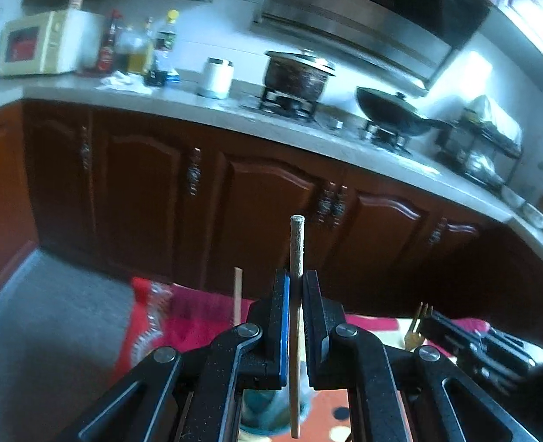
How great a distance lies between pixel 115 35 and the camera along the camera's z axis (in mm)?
754

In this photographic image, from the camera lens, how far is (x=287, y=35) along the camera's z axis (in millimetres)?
996

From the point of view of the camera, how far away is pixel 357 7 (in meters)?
0.82

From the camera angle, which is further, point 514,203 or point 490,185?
point 490,185

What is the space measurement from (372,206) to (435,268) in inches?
17.22

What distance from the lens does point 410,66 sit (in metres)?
0.95

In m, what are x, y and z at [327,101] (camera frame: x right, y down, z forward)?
(0.247, -0.543, 1.120)

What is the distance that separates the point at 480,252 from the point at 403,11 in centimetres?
106.5

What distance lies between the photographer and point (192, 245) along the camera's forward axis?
0.86 metres

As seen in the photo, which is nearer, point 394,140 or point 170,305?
point 170,305

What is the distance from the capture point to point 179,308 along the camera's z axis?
43.0 centimetres

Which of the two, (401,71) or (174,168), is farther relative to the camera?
(401,71)

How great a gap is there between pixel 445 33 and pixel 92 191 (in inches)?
58.88

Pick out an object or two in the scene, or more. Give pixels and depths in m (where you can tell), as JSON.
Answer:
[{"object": "wooden chopstick", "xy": [296, 244]}, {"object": "teal cup", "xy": [260, 414], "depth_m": 0.272}]

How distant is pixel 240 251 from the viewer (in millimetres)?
871

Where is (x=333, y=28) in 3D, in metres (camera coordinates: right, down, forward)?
(0.244, -0.806, 0.901)

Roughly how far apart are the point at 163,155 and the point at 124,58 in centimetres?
53.7

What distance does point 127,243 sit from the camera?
0.86m
